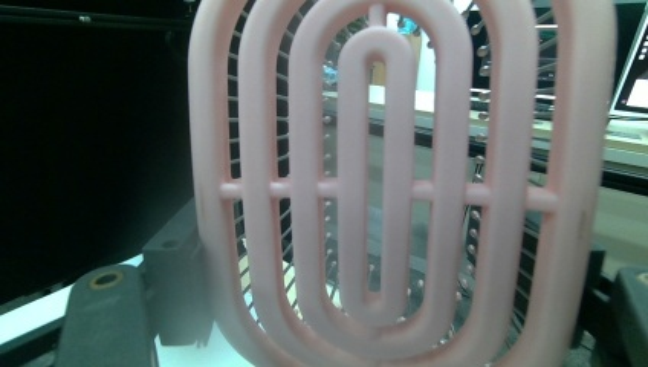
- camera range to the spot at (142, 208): 1366 mm.
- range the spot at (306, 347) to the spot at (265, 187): 37 mm.
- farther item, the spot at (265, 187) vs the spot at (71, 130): The spot at (71, 130).
